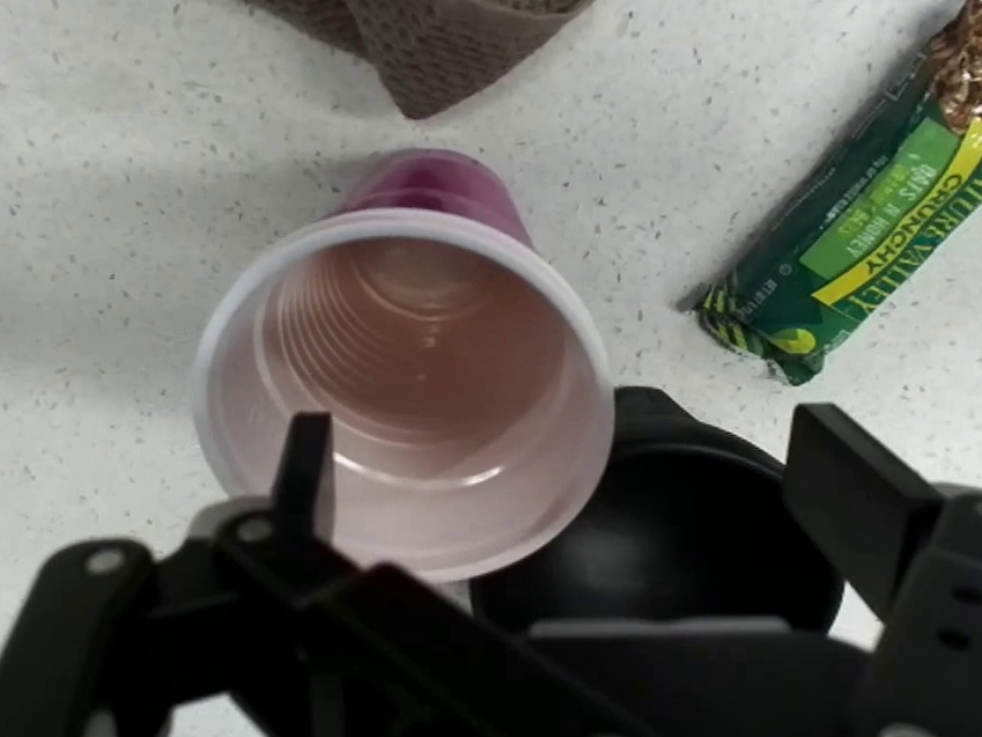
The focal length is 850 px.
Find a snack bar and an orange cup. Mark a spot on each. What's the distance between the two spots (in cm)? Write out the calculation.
Snack bar: at (903, 188), depth ~ 25.2 cm
Orange cup: at (418, 380), depth ~ 23.9 cm
Offset across the image ~ 15.5 cm
Depth offset = 25.2 - 23.9 = 1.3 cm
Distance = sqrt(offset across the image**2 + depth offset**2) = sqrt(15.5**2 + 1.3**2) = 15.6 cm
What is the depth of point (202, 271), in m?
0.316
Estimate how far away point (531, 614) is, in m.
0.307
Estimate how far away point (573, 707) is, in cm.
7.6
